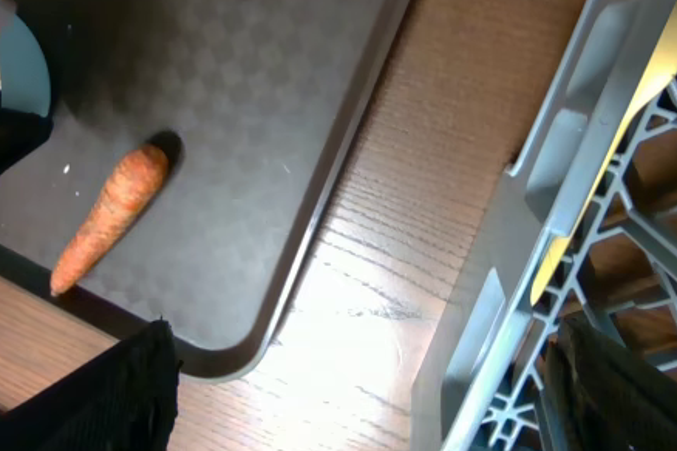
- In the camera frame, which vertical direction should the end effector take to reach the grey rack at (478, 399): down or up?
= down
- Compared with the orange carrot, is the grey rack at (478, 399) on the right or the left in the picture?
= right
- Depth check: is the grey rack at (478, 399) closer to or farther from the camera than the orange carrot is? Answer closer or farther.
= closer
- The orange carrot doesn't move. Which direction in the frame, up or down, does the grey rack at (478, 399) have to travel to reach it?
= up
